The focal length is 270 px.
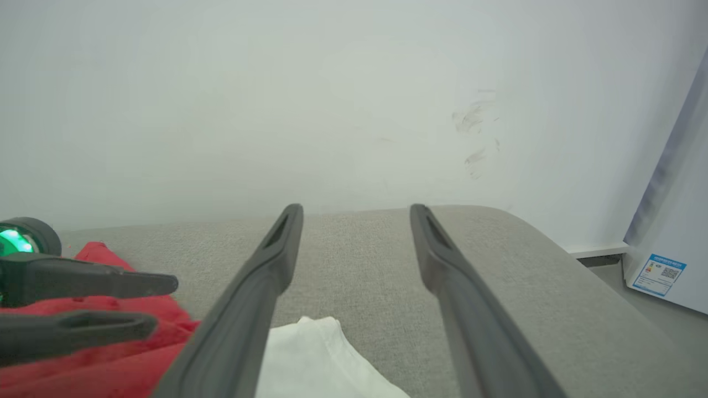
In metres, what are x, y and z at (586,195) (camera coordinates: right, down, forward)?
(0.602, -0.001, 0.671)

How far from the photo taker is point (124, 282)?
13.9cm

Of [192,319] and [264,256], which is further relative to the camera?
[192,319]

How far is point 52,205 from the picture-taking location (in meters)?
0.580

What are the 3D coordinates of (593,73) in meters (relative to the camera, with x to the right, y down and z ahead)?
(0.506, -0.258, 0.540)

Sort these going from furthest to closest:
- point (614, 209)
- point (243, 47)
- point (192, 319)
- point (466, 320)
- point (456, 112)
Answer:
point (614, 209) > point (456, 112) > point (243, 47) > point (192, 319) > point (466, 320)

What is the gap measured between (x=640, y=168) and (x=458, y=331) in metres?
0.920

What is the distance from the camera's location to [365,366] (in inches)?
7.94

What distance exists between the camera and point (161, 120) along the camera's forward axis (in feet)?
1.709

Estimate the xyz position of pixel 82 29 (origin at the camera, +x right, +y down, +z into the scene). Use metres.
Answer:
(-0.479, -0.296, 0.447)

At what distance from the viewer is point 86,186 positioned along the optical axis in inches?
22.23

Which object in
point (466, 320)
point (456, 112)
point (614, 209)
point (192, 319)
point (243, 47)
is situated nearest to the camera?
point (466, 320)

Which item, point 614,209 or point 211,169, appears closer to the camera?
point 211,169

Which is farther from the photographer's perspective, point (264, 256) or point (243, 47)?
point (243, 47)

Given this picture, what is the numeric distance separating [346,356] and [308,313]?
5.5 cm

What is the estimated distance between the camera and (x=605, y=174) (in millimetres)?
648

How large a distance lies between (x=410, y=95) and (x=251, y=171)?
1.199ft

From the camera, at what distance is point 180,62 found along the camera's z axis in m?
0.482

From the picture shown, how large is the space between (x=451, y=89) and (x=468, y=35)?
100 mm

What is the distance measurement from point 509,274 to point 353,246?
181 millimetres

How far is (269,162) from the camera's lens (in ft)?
1.883

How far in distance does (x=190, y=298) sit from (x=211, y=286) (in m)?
0.021

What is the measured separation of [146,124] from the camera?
522mm
